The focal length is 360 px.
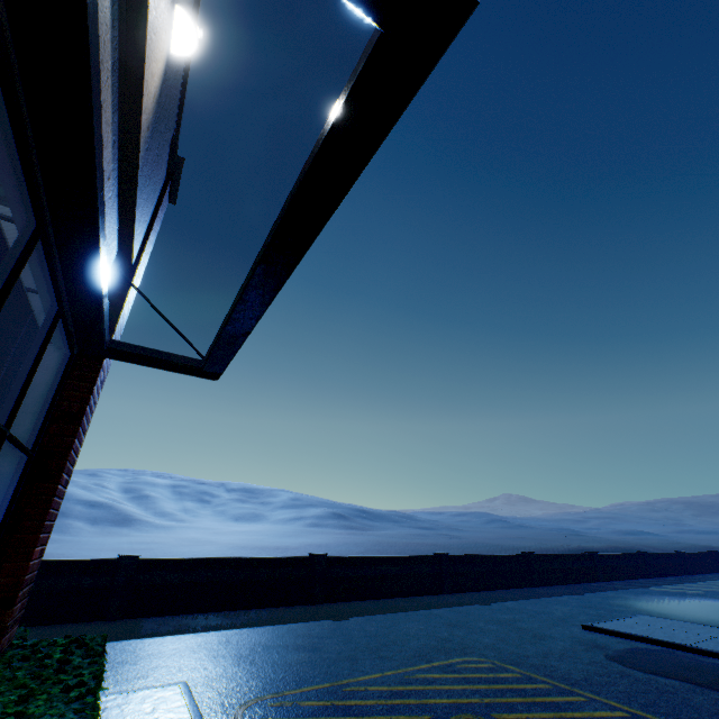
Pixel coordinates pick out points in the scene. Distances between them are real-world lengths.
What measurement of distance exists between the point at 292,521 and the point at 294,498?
15.1 meters

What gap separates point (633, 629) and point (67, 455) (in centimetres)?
1307

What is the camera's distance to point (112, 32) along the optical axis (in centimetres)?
213

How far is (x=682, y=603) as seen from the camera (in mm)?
14156

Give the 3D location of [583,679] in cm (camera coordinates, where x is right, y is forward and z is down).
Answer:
(395, 633, 563)

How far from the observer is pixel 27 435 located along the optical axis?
140 inches

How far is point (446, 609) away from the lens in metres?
12.0

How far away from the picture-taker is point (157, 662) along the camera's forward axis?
6.66 meters

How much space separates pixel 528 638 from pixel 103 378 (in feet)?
35.2

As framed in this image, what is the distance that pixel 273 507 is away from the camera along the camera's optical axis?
57.5 metres

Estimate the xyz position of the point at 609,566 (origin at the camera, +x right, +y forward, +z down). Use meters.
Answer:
(15.04, 21.62, 12.47)

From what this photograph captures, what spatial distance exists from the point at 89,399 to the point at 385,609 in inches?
461

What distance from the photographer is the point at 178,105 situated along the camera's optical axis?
178 inches

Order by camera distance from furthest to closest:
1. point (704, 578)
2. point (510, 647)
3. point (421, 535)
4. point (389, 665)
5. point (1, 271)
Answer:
point (421, 535) → point (704, 578) → point (510, 647) → point (389, 665) → point (1, 271)

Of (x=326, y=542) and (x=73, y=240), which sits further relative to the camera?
(x=326, y=542)

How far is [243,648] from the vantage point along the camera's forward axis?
7.53 m

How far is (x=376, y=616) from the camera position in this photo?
35.4 ft

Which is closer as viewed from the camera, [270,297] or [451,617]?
[270,297]

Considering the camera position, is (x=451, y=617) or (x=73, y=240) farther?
(x=451, y=617)

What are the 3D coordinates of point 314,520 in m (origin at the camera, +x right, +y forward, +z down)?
(-6.17, 48.75, 21.86)

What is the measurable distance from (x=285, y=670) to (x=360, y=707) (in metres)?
1.96

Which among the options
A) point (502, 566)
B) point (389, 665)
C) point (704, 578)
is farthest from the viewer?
point (704, 578)

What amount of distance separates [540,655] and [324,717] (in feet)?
17.3
